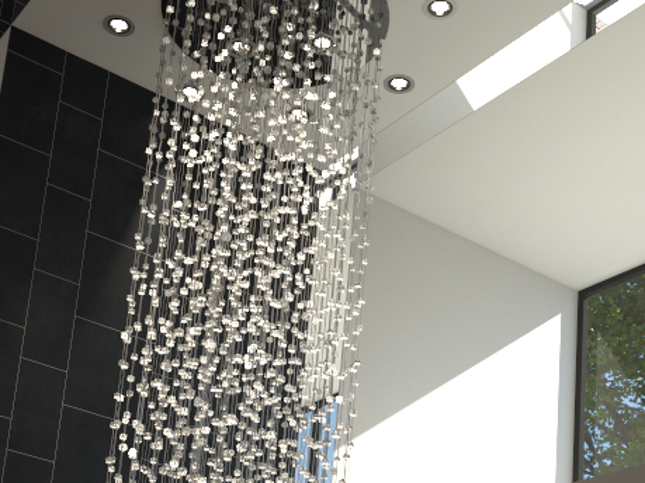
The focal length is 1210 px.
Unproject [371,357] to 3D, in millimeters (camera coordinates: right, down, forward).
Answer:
(345, 797, 8534)

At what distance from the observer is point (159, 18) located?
7552mm

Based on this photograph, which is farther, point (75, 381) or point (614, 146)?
point (614, 146)

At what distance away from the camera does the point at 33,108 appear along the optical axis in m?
7.55

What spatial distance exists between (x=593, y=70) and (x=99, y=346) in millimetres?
3331

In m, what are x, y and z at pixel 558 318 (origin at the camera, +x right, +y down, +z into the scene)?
(1.86, 0.62, 9.89)

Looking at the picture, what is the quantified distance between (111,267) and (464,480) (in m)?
3.02

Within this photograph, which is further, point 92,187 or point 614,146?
point 614,146

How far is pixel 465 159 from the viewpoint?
28.3 feet

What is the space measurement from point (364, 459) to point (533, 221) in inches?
89.1

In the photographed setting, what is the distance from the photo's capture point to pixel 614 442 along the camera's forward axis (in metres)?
9.22

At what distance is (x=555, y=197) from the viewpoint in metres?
8.95

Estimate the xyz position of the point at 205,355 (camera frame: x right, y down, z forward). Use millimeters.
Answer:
(-673, 651, 7075)

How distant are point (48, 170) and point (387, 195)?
8.68 ft

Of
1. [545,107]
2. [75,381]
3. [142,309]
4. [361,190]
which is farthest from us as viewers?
[361,190]

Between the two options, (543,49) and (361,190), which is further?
(361,190)

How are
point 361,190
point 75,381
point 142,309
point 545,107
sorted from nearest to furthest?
point 75,381 → point 142,309 → point 545,107 → point 361,190

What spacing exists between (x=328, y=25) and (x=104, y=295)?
2009 mm

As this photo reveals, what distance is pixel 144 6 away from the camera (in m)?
7.46

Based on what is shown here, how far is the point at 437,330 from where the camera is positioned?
902cm

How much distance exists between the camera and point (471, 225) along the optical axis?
9.36m

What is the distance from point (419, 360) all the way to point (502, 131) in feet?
5.41

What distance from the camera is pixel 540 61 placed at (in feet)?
25.2
